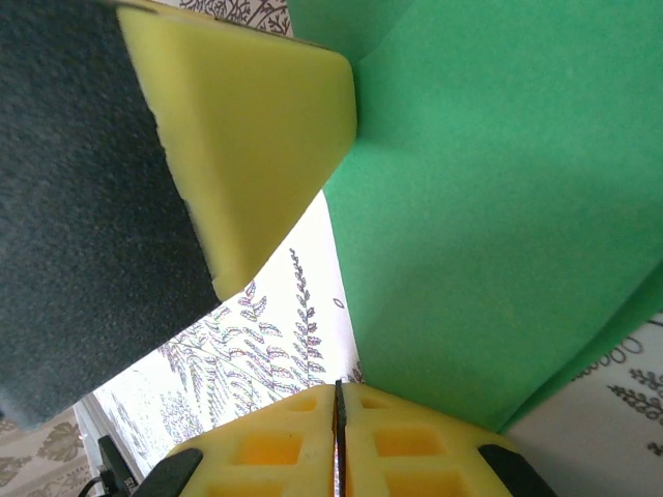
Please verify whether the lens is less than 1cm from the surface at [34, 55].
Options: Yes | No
No
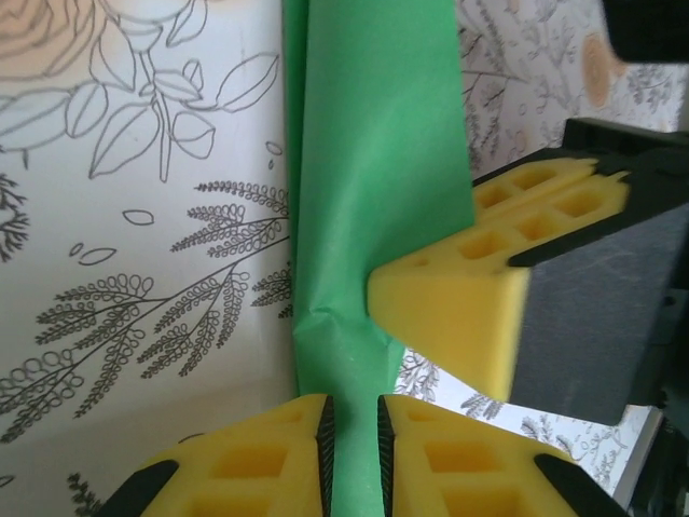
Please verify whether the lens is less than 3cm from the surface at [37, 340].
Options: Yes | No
No
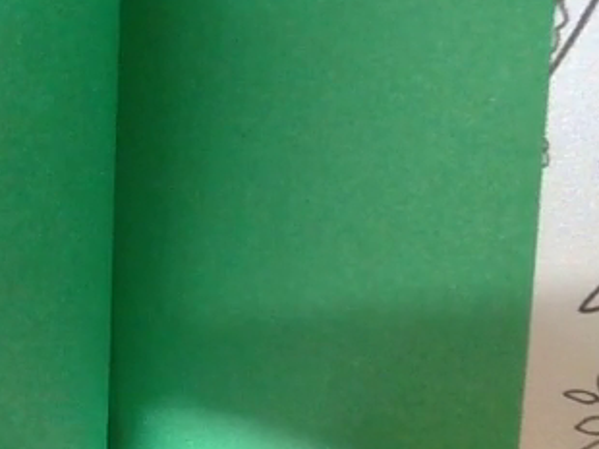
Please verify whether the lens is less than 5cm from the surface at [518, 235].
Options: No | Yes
No
